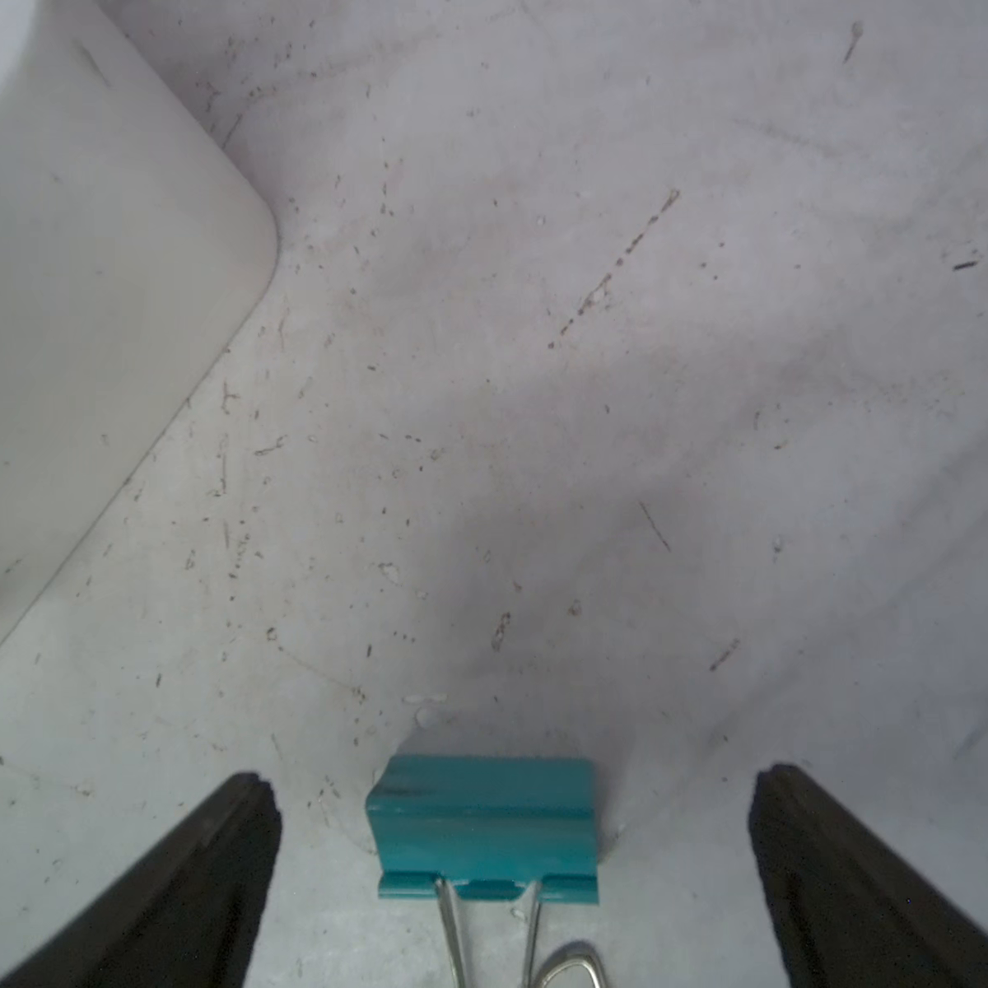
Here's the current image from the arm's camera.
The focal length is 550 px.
1. which way in the cam pic up or down so the jaws face the teal binder clip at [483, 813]
Down
2. how far do I still have to push forward to be even with the teal binder clip
(in metres)
0.017 meters
3. sideways move needed to align with the teal binder clip in metres?
Left: 0.006 meters
